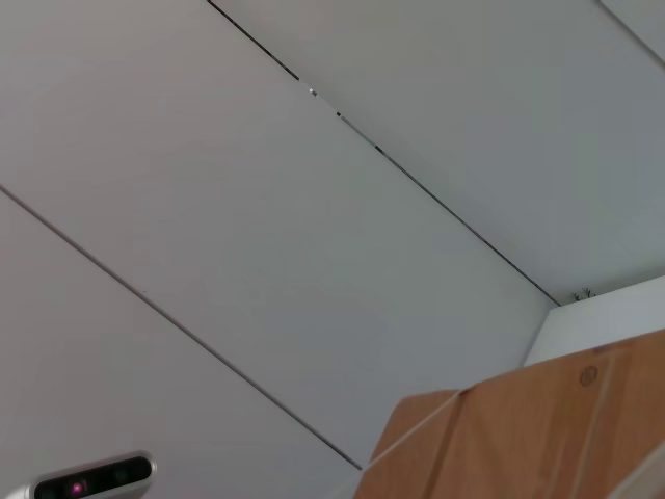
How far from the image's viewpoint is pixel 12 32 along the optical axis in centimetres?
85.0

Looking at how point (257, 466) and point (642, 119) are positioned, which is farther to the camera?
point (257, 466)

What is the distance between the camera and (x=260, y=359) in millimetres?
879

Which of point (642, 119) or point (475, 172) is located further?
point (475, 172)

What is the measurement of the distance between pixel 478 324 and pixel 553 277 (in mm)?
142

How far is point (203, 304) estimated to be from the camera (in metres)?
0.868

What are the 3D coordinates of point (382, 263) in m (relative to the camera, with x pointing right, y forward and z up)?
(0.067, 0.972, -0.019)

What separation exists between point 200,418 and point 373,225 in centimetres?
38.1

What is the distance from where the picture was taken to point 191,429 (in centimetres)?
82.8

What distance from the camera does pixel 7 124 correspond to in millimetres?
833

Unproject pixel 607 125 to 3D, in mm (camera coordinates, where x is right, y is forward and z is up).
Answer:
(299, 710, 141)

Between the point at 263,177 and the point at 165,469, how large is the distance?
420 millimetres

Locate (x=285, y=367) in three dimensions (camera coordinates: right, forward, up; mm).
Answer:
(-77, 889, -165)

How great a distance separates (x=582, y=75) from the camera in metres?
0.677

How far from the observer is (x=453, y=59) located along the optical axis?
0.770 meters

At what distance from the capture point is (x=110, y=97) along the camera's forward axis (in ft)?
2.883

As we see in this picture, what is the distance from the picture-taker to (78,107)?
0.864 metres

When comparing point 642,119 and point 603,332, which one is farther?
point 603,332

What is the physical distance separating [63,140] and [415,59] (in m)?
0.480

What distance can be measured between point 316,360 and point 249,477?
17.9 cm

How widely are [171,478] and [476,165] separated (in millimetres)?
589
